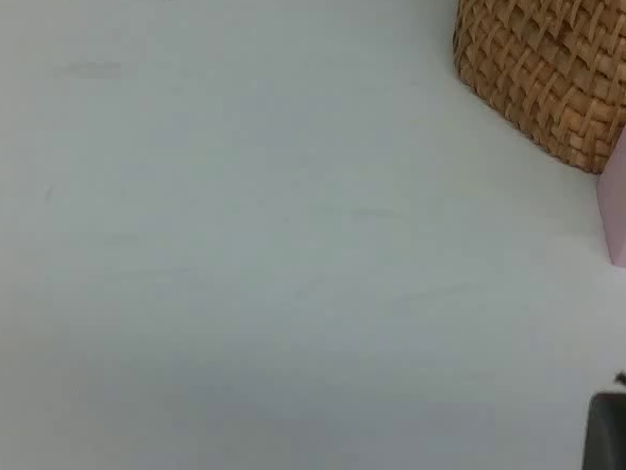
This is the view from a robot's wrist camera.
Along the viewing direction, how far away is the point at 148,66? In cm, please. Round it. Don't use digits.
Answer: thirty-five centimetres
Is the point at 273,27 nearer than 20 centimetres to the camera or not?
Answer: no
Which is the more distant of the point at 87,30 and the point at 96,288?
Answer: the point at 87,30
